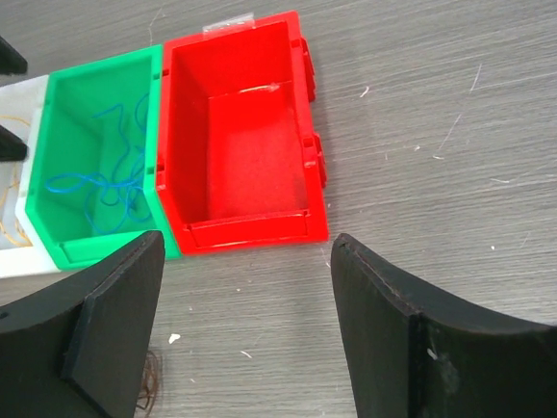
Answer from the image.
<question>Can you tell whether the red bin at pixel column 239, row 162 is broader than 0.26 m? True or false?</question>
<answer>False.</answer>
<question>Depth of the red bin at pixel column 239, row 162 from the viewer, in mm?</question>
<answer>It's 389 mm away.</answer>
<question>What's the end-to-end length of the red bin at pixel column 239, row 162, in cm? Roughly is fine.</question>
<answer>18 cm or so.</answer>
